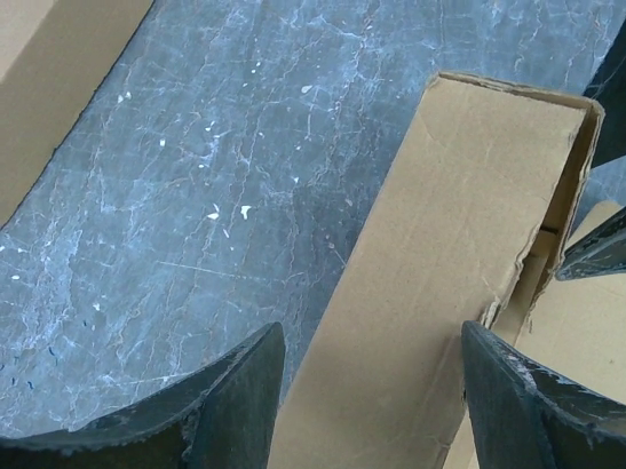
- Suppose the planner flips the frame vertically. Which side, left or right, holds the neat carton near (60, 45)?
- Left
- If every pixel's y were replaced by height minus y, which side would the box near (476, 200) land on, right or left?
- Right
